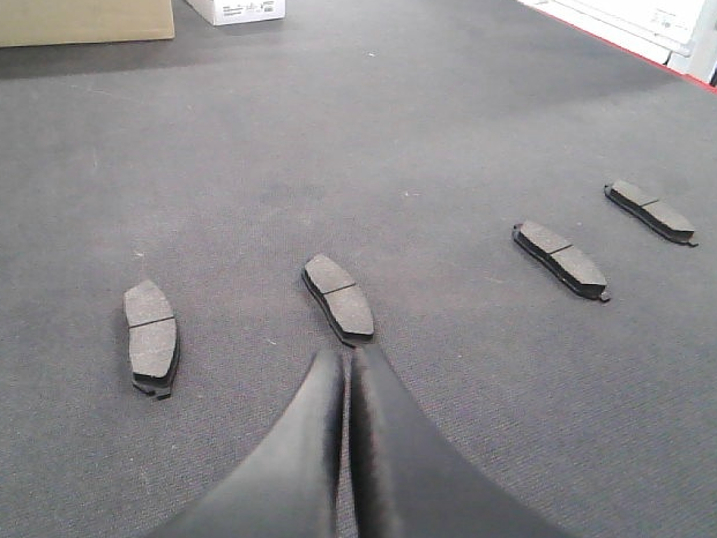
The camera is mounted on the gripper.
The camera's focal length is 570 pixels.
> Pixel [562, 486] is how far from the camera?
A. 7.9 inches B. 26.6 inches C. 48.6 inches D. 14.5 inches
D.
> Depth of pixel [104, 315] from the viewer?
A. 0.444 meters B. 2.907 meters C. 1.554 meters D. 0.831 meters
A.
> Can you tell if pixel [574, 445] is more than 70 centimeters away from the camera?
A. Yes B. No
B.
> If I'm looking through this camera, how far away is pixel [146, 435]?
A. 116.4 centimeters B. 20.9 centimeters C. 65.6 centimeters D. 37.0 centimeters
D.
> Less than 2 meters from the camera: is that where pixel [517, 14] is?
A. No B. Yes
B.
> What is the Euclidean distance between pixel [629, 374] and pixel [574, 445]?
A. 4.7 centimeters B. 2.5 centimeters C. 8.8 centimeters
C.
